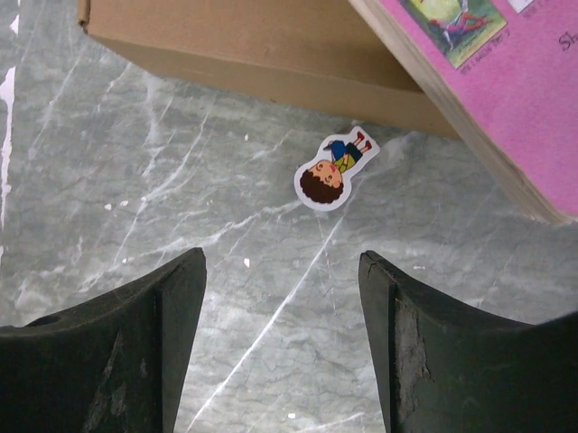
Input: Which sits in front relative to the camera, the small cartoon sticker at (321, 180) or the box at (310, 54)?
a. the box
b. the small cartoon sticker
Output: a
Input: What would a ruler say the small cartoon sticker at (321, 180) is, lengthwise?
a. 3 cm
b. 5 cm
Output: b
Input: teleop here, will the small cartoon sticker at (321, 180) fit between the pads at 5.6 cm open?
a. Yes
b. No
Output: a
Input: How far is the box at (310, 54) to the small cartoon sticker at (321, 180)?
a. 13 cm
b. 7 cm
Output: b
